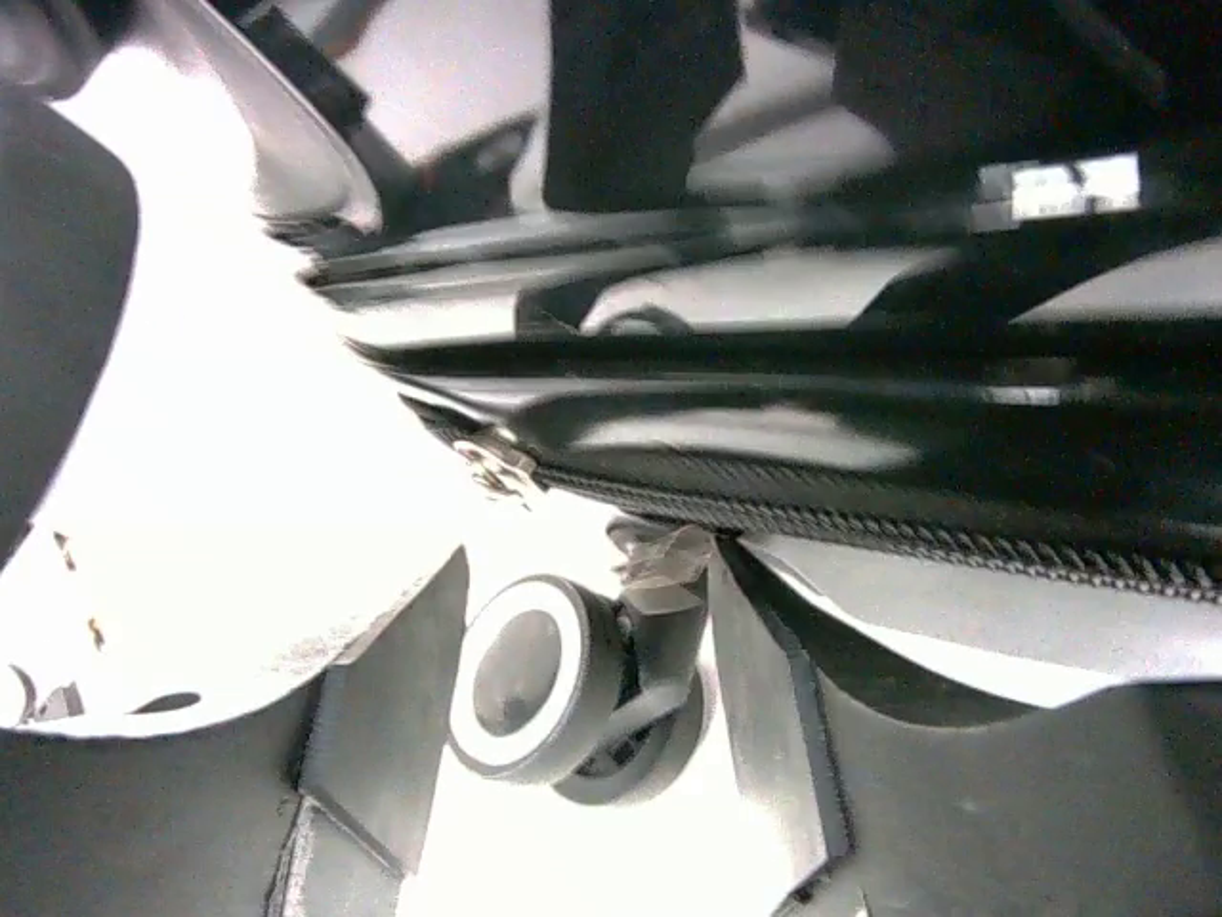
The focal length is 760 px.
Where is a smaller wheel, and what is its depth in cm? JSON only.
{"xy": [631, 772], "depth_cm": 20.2}
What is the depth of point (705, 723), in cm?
20.3
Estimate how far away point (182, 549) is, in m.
0.43
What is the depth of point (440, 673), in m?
0.12
